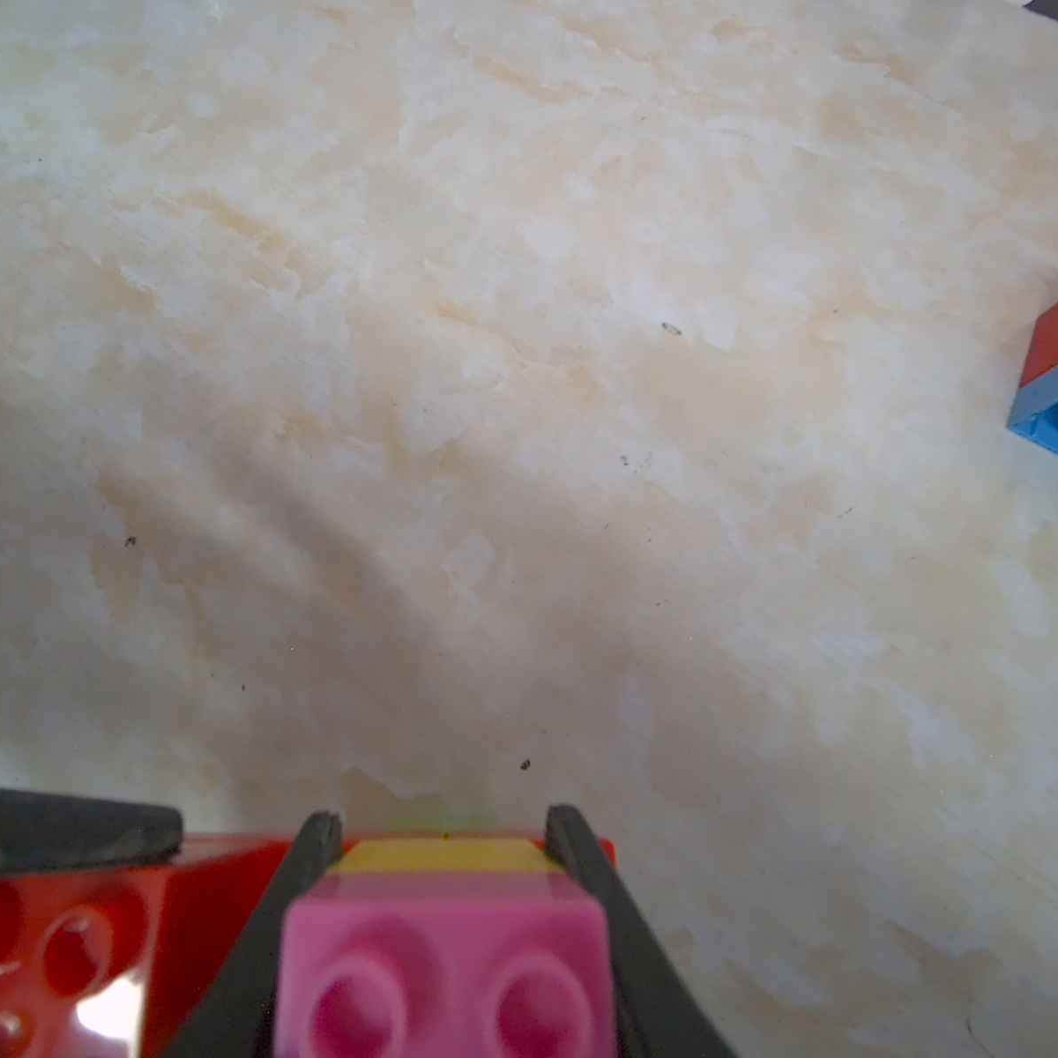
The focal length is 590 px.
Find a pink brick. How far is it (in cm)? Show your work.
Pixel: (446, 972)
Edge pixels: (280, 965), (609, 965)
Size in pixels = 609 − 280 = 329 px
True size ≈ 3.1 cm
Distance from the camera = focal length × true size ÷ size in pixels = 590 × 3.1 ÷ 329 = 5.6 cm
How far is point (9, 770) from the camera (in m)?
0.17
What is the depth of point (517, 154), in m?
0.26
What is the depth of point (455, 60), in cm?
28.5
